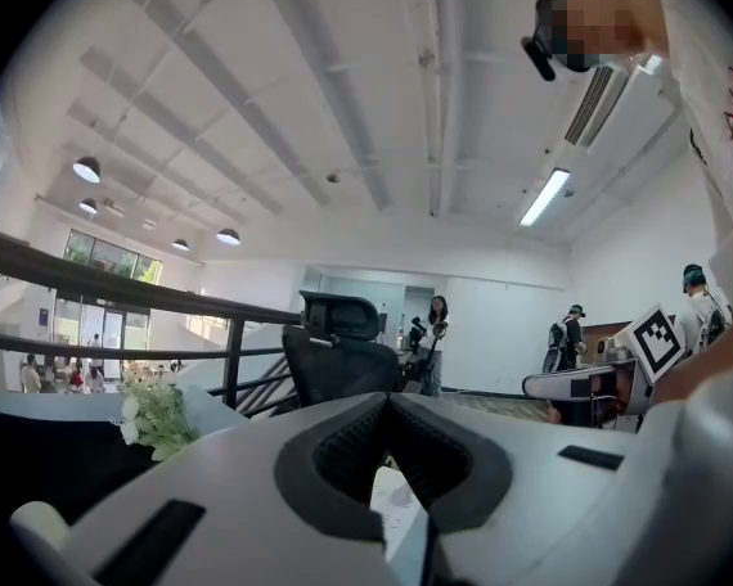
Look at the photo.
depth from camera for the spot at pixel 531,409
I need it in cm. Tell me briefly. The z-distance from the camera to the spot at pixel 531,409 is 210.7 cm.
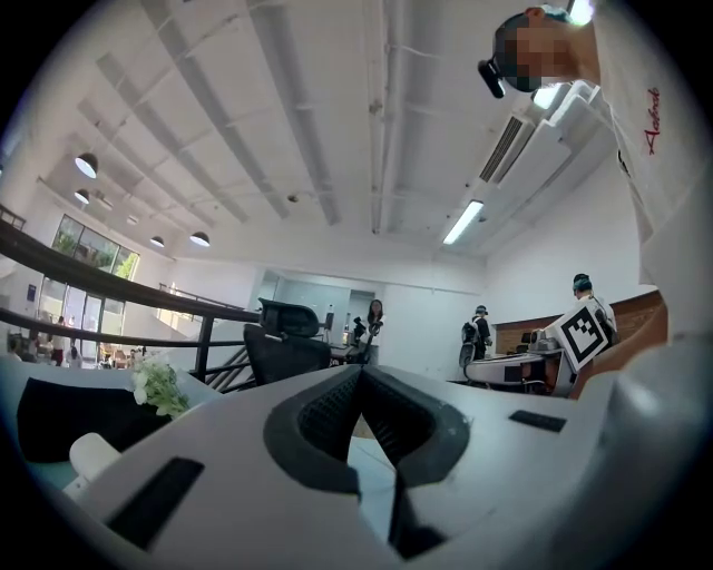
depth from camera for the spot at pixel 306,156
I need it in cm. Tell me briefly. The z-distance from the camera to the spot at pixel 306,156 is 234.9 cm.
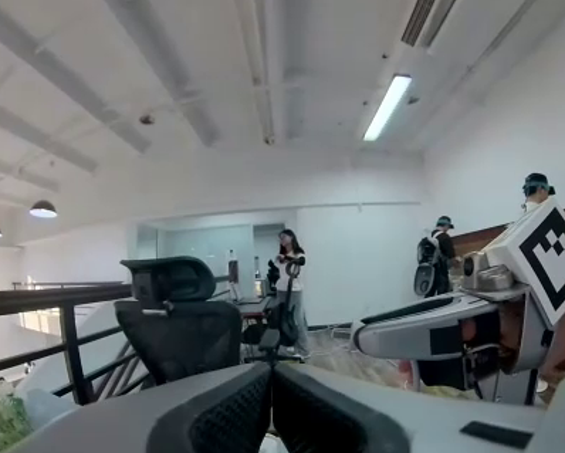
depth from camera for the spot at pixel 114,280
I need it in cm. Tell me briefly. The z-distance from the camera to the spot at pixel 114,280 is 359.5 cm.
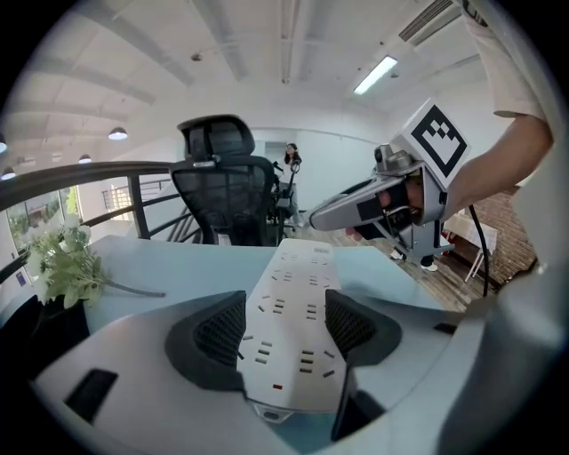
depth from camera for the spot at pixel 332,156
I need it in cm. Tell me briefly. The z-distance from the camera to the spot at pixel 332,156 is 319.4 cm.
